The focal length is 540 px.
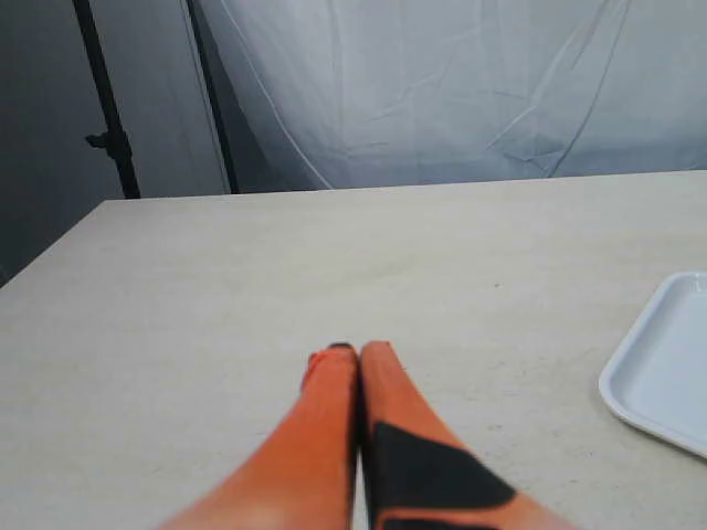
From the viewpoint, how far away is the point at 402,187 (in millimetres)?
733

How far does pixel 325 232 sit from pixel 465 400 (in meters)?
0.298

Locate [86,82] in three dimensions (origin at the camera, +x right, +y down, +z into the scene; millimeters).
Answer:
(-479, -286, 993)

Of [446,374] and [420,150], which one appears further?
[420,150]

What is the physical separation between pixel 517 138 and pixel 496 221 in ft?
0.703

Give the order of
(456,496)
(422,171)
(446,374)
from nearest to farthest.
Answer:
(456,496)
(446,374)
(422,171)

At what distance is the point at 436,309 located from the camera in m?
0.479

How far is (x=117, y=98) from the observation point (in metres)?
0.954

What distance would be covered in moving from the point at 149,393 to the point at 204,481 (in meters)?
0.101

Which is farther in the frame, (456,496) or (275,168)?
(275,168)

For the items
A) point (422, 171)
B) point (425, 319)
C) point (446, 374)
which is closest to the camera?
point (446, 374)

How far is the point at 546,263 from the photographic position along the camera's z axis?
533 millimetres

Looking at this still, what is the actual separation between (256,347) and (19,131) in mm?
897

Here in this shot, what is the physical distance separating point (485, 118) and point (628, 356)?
1.487ft

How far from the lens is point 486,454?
1.125ft

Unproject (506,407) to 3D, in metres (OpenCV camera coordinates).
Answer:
(0.106, 0.115, 0.376)

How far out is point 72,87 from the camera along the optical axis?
101.0 centimetres

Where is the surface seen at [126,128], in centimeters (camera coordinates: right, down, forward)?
(-40.1, -20.0, 97.6)

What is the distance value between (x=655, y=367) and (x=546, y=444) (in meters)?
0.114

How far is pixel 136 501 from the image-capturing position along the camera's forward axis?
1.091ft

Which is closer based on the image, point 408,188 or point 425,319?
point 425,319

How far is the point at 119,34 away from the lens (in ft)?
2.957

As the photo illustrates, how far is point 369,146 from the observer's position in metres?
0.805
